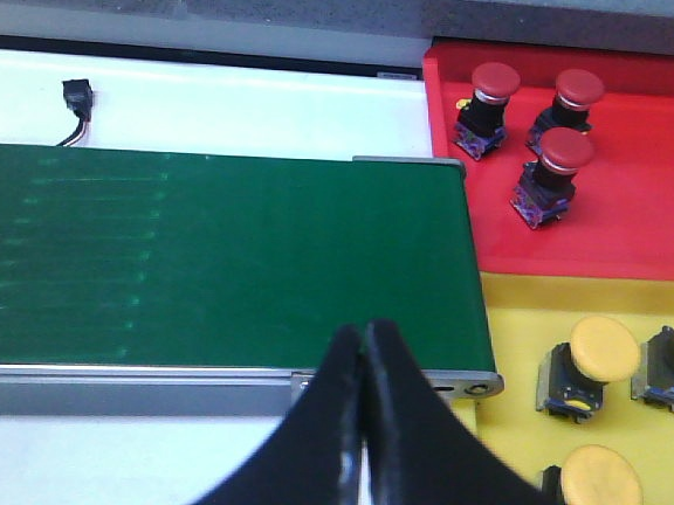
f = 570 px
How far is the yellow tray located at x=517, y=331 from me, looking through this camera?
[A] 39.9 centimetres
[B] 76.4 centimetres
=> A
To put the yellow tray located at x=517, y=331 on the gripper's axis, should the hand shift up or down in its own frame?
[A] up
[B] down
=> B
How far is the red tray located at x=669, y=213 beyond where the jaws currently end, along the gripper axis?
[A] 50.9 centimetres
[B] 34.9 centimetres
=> B
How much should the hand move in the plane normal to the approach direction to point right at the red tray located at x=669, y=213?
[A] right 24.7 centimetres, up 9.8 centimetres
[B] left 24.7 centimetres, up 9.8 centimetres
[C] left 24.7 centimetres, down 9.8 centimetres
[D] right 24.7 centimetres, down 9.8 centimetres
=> D
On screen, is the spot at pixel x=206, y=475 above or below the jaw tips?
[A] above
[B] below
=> B
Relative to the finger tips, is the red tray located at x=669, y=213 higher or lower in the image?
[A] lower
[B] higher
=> B
